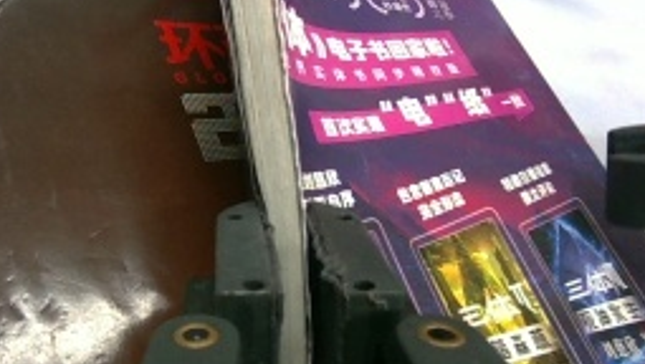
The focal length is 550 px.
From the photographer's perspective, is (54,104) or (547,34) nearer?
(54,104)

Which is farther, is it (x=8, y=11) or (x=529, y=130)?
(x=529, y=130)

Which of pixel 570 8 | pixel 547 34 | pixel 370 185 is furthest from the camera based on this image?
pixel 570 8

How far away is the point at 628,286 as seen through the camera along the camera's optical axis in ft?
0.63

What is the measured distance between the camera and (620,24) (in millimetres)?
375

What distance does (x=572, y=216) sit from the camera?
0.651 feet

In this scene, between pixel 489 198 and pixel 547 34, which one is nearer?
pixel 489 198

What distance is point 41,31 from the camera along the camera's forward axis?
12.9 cm

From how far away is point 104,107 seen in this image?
12.7 cm

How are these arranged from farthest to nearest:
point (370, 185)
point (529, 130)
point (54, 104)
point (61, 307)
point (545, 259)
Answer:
point (529, 130), point (545, 259), point (370, 185), point (54, 104), point (61, 307)

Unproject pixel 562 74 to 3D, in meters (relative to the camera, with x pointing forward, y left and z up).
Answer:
(0.289, -0.115, 0.052)

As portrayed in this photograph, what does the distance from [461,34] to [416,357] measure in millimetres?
190

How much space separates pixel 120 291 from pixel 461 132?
5.14 inches

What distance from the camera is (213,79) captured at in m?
0.15

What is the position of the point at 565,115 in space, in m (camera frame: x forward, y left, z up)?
(0.238, -0.096, 0.026)

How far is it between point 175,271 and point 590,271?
14.2 cm

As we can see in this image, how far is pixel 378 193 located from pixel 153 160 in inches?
2.47

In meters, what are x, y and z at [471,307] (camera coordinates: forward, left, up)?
(0.150, -0.038, -0.033)

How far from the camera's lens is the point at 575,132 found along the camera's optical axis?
23.3cm

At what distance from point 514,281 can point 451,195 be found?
1.18 inches

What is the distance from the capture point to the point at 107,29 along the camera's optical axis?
0.14 meters

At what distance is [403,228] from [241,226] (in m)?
0.07

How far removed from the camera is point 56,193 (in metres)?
0.11
